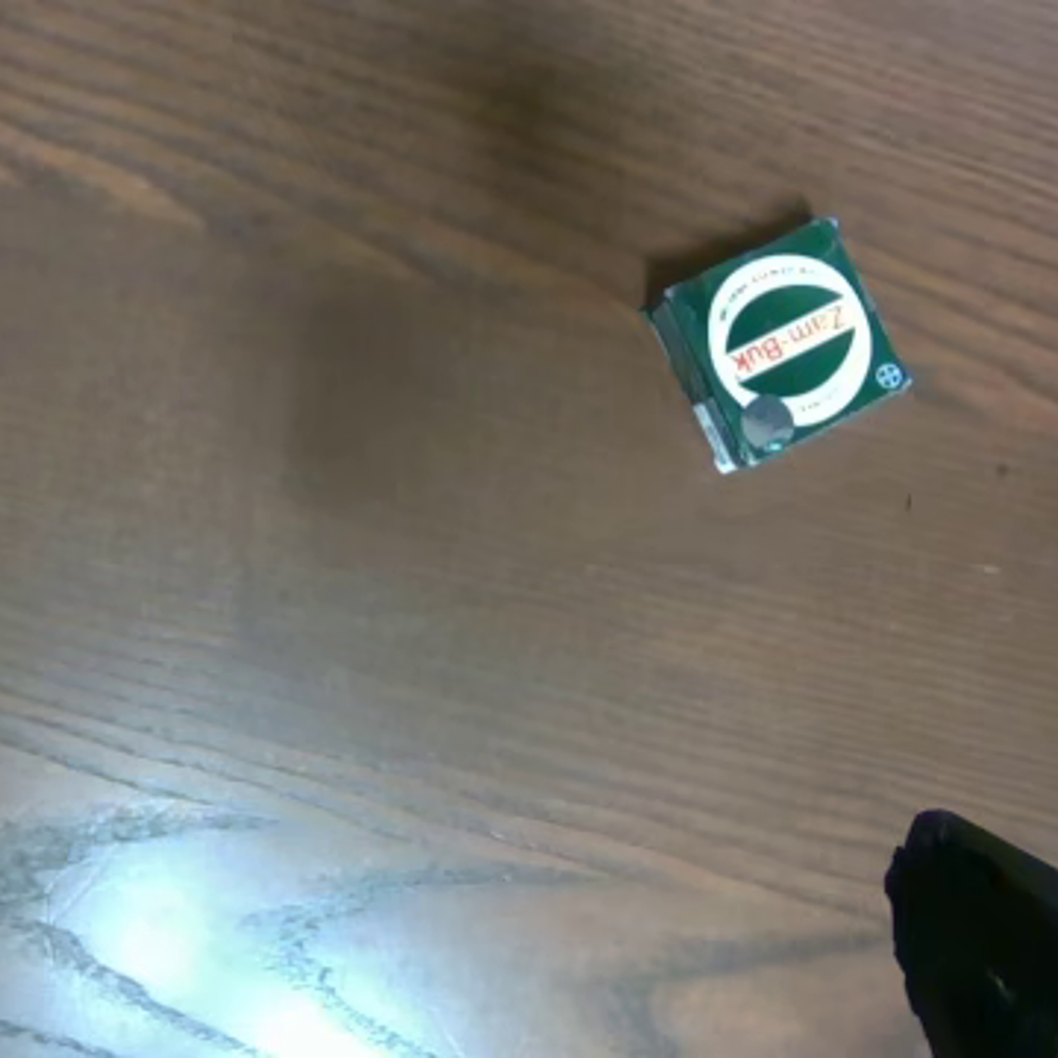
| the green packet camera range (inches) | 12.0 |
| the green packet width, estimated (inches) | 2.6 |
